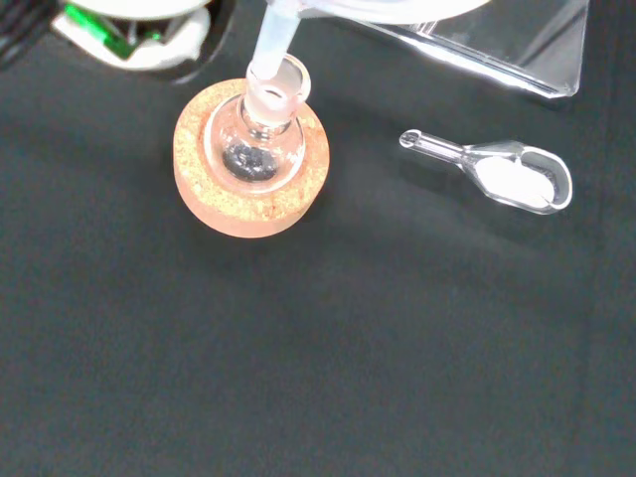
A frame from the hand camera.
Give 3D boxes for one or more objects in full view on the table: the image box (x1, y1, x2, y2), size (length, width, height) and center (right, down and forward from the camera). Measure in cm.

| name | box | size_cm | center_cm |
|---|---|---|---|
| glass weighing scoop | [399, 129, 572, 215] | [10.5, 3.2, 2.1] | [9.9, -4.1, 35.7] |

